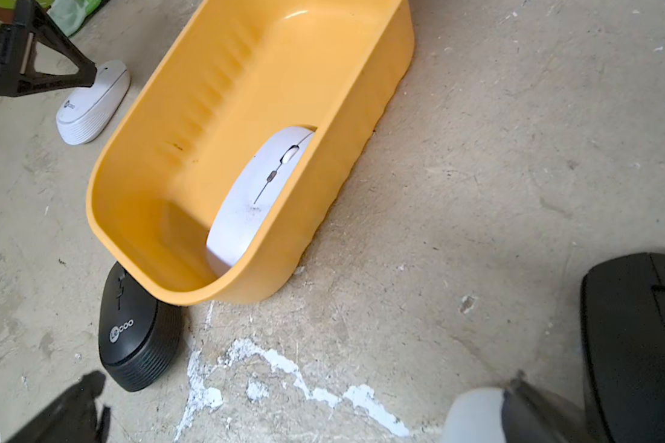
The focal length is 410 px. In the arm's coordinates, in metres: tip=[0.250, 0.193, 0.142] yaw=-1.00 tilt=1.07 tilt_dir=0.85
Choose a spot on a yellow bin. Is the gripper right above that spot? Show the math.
Yellow bin: pixel (291, 49)
Going straight down, the gripper lands at: (417, 421)
Offset right in the picture ≈ -0.069 m
Offset up in the picture ≈ 0.258 m
Picture right, in the arm's axes = (cos(yaw), sin(yaw)) = (cos(-1.00), sin(-1.00)) = (0.540, -0.841)
Picture up, in the arm's axes = (-sin(yaw), cos(yaw)) = (0.841, 0.540)
Move = offset right * picture right + offset up * picture up = -0.069 * (0.540, -0.841) + 0.258 * (0.841, 0.540) = (0.180, 0.197) m
Target = tip + move = (0.250, 0.193) + (0.180, 0.197) = (0.430, 0.390) m
Length of the move = sqrt(0.180^2 + 0.197^2) = 0.267 m
Lined up (within 0.02 m)? 0.267 >= 0.02, so no
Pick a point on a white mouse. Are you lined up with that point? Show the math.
White mouse: pixel (86, 112)
Going straight down, the gripper lands at: (417, 421)
Offset right in the picture ≈ -0.290 m
Offset up in the picture ≈ 0.252 m
Picture right, in the arm's axes = (cos(yaw), sin(yaw)) = (cos(-1.00), sin(-1.00)) = (0.540, -0.841)
Picture up, in the arm's axes = (-sin(yaw), cos(yaw)) = (0.841, 0.540)
Move = offset right * picture right + offset up * picture up = -0.290 * (0.540, -0.841) + 0.252 * (0.841, 0.540) = (0.055, 0.380) m
Target = tip + move = (0.250, 0.193) + (0.055, 0.380) = (0.305, 0.573) m
Length of the move = sqrt(0.055^2 + 0.380^2) = 0.384 m
Lined up (within 0.02 m)? 0.384 >= 0.02, so no
